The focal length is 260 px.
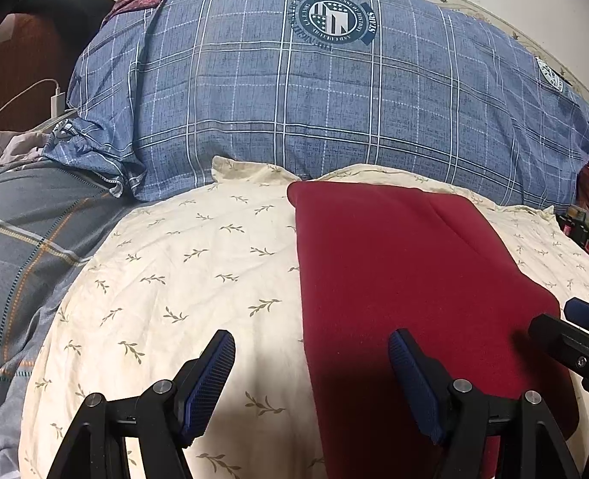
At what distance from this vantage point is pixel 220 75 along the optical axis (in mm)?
385

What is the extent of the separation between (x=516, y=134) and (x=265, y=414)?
641 mm

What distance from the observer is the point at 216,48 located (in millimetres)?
370

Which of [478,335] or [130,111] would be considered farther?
[130,111]

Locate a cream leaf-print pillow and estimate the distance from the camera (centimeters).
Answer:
[171,271], 23.2 centimeters

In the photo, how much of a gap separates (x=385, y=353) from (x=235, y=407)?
0.306 feet

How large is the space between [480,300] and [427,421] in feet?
0.330

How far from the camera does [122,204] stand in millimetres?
398

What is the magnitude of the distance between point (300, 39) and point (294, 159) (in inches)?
8.90

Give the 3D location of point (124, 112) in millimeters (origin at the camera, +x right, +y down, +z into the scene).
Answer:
(-318, -243, 377)

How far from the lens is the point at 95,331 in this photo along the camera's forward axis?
16.6 cm

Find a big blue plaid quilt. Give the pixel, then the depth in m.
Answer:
[308,99], 0.393 m

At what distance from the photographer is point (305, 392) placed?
0.458 ft

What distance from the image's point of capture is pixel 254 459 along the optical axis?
106mm

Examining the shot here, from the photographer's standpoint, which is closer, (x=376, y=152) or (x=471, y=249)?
(x=471, y=249)

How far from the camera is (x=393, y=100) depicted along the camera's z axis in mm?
390

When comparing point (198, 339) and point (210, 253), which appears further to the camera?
point (210, 253)

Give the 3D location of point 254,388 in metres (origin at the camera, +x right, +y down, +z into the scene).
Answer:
(-0.025, 0.090, 0.142)

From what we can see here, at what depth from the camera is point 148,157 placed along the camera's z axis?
415mm
